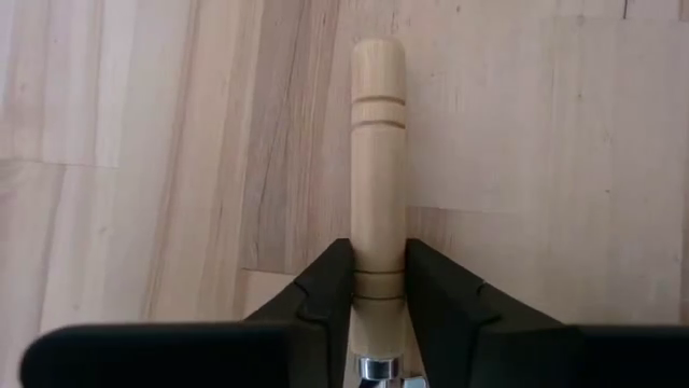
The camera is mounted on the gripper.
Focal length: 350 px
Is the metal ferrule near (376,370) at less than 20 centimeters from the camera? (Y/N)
Y
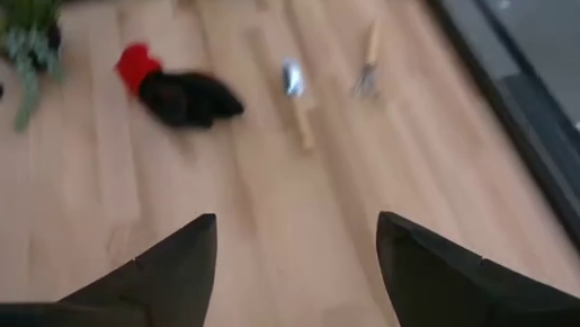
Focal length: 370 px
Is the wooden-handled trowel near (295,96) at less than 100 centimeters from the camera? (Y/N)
Y
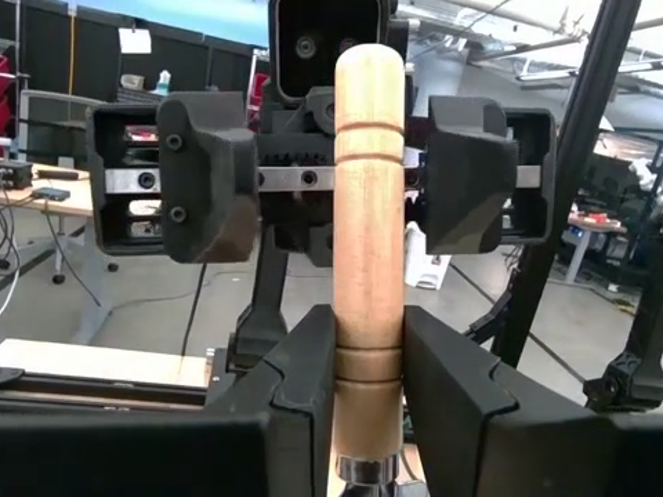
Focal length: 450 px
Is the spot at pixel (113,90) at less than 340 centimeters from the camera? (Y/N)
N
